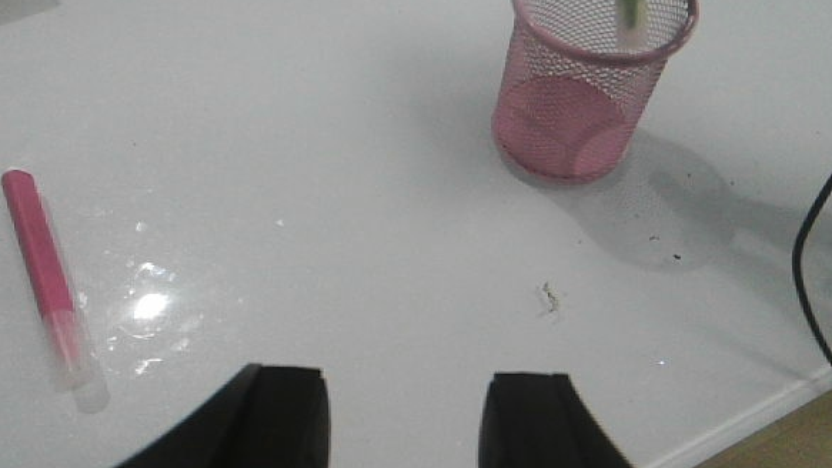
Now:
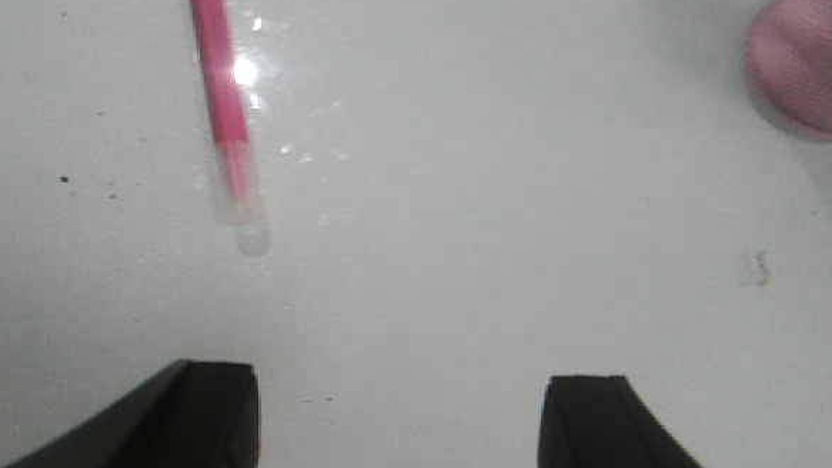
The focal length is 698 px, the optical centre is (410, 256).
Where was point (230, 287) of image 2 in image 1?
[74, 443]
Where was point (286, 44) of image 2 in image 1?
[101, 223]
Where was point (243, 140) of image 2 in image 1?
[69, 310]
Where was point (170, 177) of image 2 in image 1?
[6, 360]
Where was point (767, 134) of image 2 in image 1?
[525, 192]
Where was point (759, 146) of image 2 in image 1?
[522, 202]
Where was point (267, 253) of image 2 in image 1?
[107, 402]
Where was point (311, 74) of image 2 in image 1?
[127, 241]
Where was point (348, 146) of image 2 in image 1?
[170, 290]
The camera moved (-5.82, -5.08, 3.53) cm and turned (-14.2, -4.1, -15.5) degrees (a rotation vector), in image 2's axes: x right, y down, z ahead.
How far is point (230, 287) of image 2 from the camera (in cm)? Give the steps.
In image 1: (74, 443)
Lens distortion: small
Corrected for the turn = (74, 443) rotated by (14.2, 4.1, 15.5) degrees = (126, 180)
Shift in y = 180 - 287 = -107 px
Pixels from centre = 180 - 256 = -76 px
Depth = (focal length × move down - pixels from centre × move ahead) / shift = (698 × (-5.08) - (-76) × 3.53) / (-107) = (-3545.84 - (-268.28)) / (-107) = -3277.56 / (-107) = 30.6 cm
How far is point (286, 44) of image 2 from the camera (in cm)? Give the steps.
In image 1: (101, 223)
Lens distortion: small
Corrected for the turn = (101, 223) rotated by (14.2, 4.1, 15.5) degrees = (187, -30)
Shift in x = 187 - 286 = -99 px
Pixels from centre = 187 - 410 = -223 px
Depth = (focal length × move right - pixels from centre × move ahead) / shift = (698 × (-5.82) - (-223) × 3.53) / (-99) = (-4062.36 - (-787.19)) / (-99) = -3275.17 / (-99) = 33.1 cm
